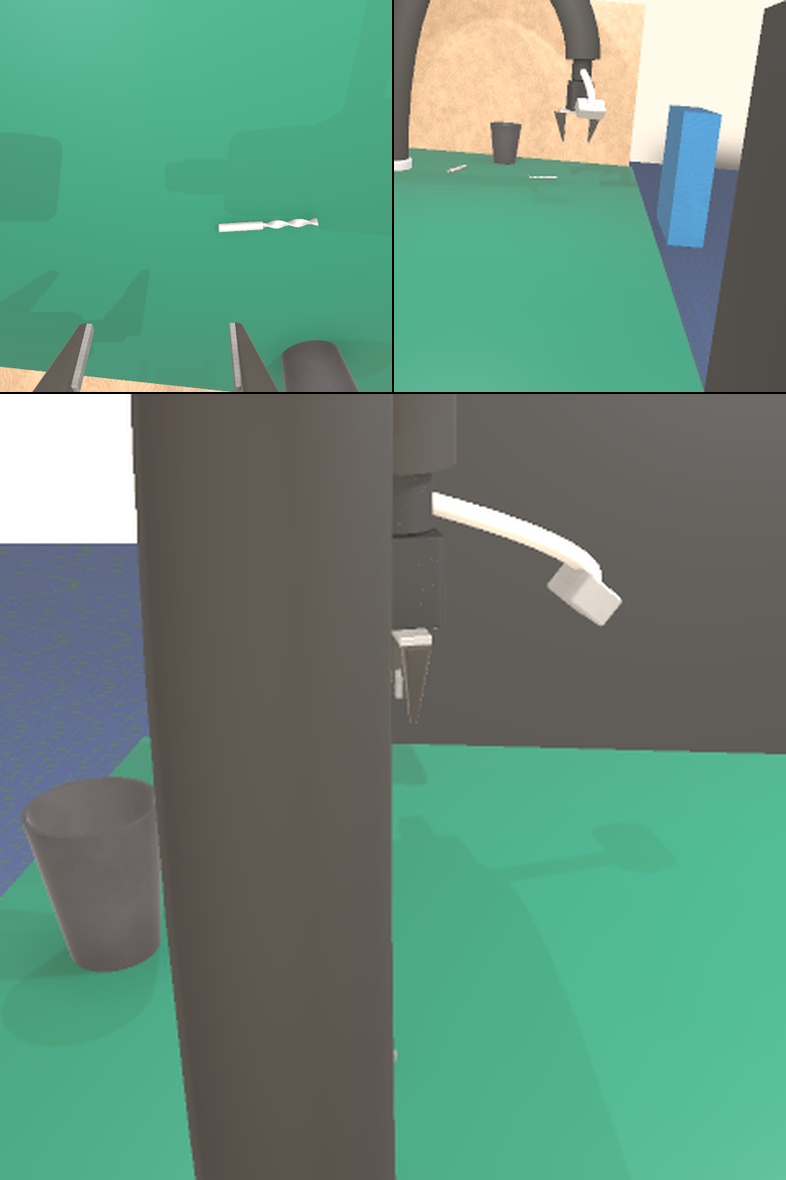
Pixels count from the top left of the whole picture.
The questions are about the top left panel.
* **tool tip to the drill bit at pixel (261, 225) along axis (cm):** 9
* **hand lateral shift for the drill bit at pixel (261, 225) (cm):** 6 right
